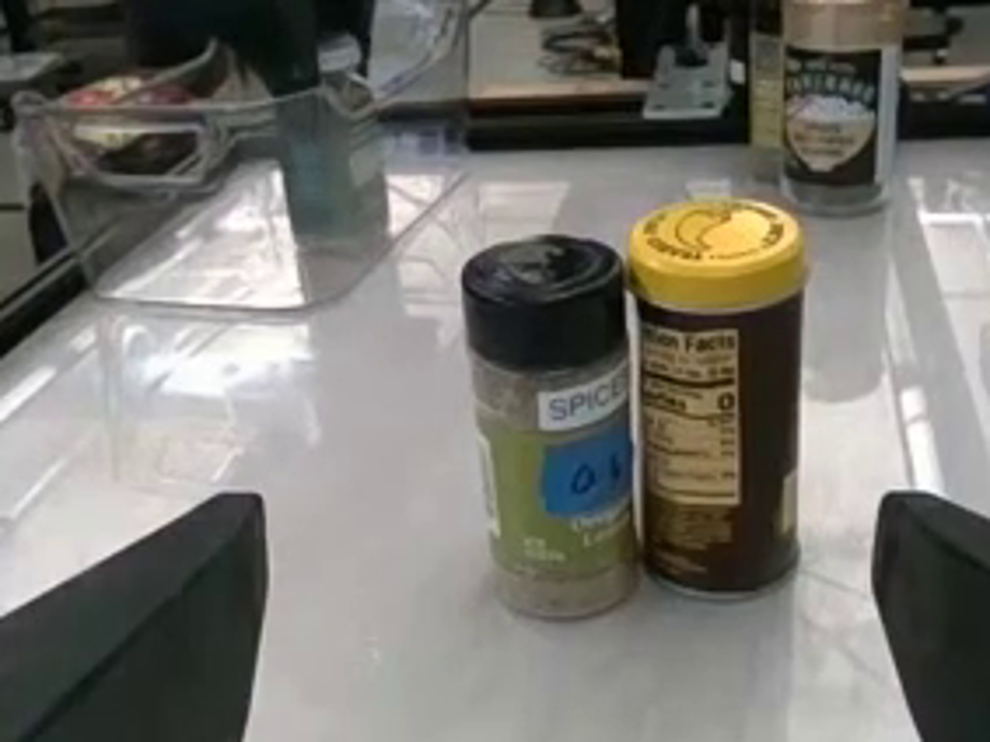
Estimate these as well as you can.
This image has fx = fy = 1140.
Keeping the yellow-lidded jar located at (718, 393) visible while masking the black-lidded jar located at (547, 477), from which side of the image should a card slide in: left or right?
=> left
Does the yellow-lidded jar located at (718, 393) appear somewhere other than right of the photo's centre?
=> no
